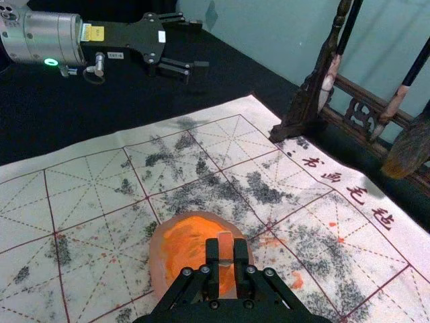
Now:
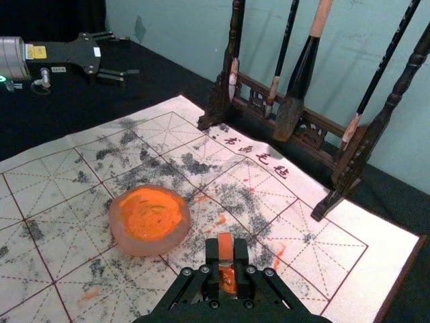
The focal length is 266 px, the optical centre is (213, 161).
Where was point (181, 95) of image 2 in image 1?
[251, 95]
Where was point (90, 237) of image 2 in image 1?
[123, 274]
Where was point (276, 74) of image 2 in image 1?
[405, 82]
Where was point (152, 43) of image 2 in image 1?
[223, 32]
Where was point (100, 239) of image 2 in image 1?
[135, 279]
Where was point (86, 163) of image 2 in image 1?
[133, 169]
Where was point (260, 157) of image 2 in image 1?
[352, 192]
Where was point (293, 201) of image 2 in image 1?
[401, 268]
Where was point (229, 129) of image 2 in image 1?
[309, 145]
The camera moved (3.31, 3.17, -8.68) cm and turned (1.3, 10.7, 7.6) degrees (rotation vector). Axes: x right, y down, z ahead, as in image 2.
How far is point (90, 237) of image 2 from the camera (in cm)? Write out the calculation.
Same point in image 1: (123, 274)
Lens distortion: small
With the camera's turn undone = (123, 274) rotated by (-1.3, -10.7, -7.6) degrees = (80, 306)
Parallax in y = 306 - 237 = 69 px
Pixels from centre = 306 - 161 = 145 px
Depth = (focal length * move down - pixels from centre * move ahead) / parallax = (266 * 3.17 - 145 * (-8.68)) / 69 = (843.22 - (-1258.6)) / 69 = 2101.82 / 69 = 30.5 cm
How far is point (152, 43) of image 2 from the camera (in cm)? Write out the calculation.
Same point in image 1: (223, 32)
Lens distortion: small
With the camera's turn undone = (223, 32) rotated by (-1.3, -10.7, -7.6) degrees = (156, 40)
Parallax in x = 156 - 152 = 4 px, too small to triangulate
Estimated depth ≈ 76.7 cm
